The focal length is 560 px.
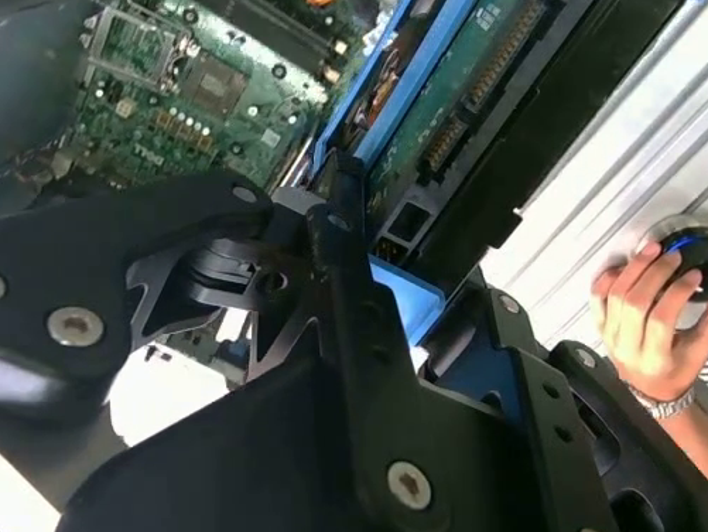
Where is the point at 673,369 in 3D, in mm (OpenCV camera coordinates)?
(291, 95, 509)

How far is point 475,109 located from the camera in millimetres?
119

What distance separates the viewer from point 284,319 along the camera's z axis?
0.112 meters

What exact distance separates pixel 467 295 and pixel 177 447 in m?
0.085

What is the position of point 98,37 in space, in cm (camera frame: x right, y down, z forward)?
(-18.3, -16.4, 39.2)

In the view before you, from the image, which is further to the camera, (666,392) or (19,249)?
(666,392)

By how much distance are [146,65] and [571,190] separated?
0.363 meters

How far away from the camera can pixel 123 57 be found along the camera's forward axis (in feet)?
1.384

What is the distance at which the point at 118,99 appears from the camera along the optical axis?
439 mm

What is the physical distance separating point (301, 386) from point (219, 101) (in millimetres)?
395

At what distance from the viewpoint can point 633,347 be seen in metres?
0.497

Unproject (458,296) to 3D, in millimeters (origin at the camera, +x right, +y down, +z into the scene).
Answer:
(25, 7, 137)

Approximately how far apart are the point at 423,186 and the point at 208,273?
1.99 inches

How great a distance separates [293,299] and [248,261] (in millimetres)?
12

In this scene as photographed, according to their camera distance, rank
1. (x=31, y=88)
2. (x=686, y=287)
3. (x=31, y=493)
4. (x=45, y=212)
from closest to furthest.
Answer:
(x=31, y=493) < (x=45, y=212) < (x=31, y=88) < (x=686, y=287)

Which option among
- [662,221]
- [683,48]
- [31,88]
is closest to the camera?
[31,88]

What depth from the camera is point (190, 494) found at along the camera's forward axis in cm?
6.3

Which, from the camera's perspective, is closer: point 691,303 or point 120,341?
point 120,341

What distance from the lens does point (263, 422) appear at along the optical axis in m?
0.075

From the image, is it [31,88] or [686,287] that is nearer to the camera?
[31,88]

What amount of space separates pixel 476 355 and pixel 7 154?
0.391 m

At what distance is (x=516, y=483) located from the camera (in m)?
0.084

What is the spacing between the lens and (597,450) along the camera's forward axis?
0.112 m
